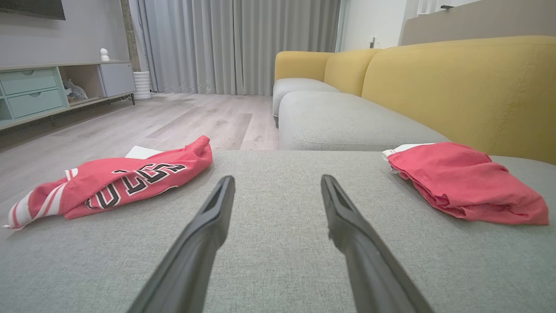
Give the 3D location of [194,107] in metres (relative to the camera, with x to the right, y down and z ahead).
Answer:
(-0.984, -0.572, 2.598)

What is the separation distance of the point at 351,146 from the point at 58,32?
112.00 inches

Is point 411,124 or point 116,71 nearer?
point 411,124

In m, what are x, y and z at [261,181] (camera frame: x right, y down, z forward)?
(-0.025, 0.039, 0.340)

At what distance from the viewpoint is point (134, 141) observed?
1.543m

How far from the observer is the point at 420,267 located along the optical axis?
208 mm

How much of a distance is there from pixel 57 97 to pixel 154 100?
1.360m

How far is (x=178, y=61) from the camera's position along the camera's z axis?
3471mm

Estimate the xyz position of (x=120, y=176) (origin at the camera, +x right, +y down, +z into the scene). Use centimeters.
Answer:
(-19.8, 2.5, 27.1)

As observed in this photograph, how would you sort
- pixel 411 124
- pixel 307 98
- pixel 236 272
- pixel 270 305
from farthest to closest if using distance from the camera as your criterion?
pixel 307 98, pixel 411 124, pixel 236 272, pixel 270 305

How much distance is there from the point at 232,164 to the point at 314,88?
162.6 centimetres

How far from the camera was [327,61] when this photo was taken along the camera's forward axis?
8.778 ft

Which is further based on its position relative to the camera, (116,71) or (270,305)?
(116,71)

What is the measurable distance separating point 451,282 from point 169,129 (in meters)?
1.990

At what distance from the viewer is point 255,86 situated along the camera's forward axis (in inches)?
143.92

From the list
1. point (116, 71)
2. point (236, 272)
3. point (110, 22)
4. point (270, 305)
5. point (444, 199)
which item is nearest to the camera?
point (270, 305)

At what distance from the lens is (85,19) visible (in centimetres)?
225.4

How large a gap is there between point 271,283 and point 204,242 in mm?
152

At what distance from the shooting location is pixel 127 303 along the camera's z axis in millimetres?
172

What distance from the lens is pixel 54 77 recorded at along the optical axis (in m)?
1.606

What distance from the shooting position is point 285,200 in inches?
11.73

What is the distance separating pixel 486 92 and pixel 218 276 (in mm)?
907

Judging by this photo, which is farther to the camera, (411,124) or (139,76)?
(139,76)
